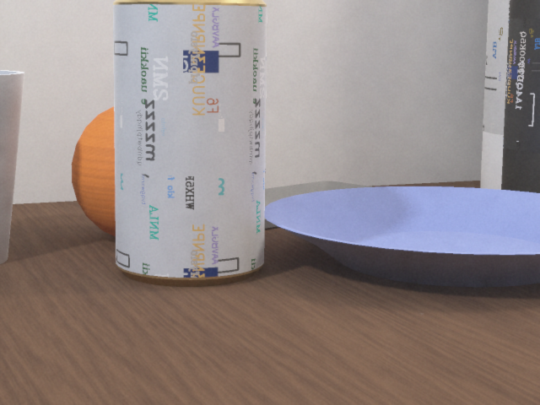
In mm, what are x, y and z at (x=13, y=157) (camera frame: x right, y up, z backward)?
(-116, 20, -486)

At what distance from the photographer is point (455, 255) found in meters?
0.422

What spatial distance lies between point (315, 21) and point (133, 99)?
0.295m

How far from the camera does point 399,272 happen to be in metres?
0.458

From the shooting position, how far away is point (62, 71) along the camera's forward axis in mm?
655

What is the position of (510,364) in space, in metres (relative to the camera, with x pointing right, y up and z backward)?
(0.079, -0.053, -0.353)

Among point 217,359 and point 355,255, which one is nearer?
point 217,359

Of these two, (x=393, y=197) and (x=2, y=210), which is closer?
(x=2, y=210)

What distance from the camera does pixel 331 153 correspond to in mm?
734

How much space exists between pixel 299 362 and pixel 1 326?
0.114 meters

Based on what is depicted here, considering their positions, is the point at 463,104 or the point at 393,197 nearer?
the point at 393,197

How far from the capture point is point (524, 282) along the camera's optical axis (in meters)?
0.459

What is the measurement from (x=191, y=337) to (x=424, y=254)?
104 millimetres

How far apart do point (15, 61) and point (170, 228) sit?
0.247 metres

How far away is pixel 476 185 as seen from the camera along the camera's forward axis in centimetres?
75.9

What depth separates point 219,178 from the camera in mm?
444

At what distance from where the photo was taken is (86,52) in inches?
25.93

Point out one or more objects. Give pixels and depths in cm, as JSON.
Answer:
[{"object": "can", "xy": [190, 140], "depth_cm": 43.8}]
